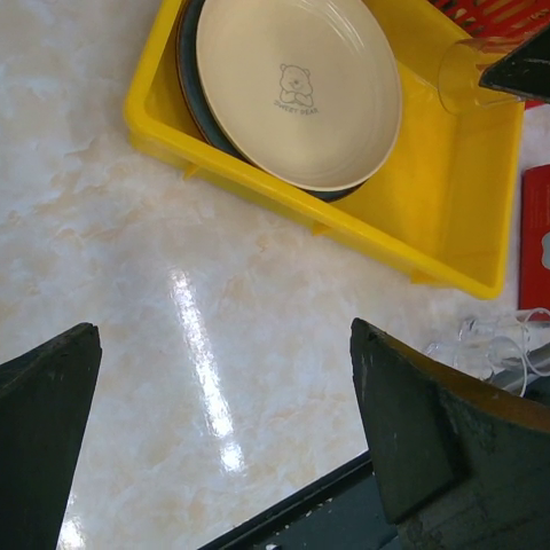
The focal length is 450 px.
Suppose you drive the end effector forward by 0.49 metres. Would you still come up short of the cream plate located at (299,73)? Answer yes or no. No.
left/right distance from the fingertips to the cream plate 0.066 metres to the right.
